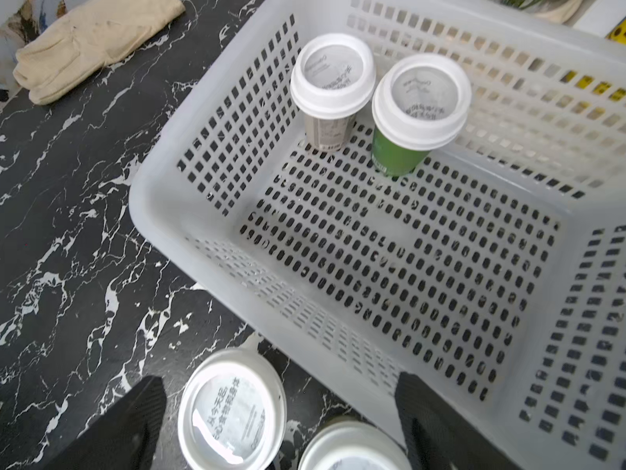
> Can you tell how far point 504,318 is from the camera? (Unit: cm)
about 25.2 cm
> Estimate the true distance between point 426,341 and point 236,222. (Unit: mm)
about 204 mm
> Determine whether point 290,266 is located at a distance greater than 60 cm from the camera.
no
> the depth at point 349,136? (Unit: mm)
about 286 mm
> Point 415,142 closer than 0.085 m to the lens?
no
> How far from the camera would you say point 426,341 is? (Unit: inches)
about 9.5 in
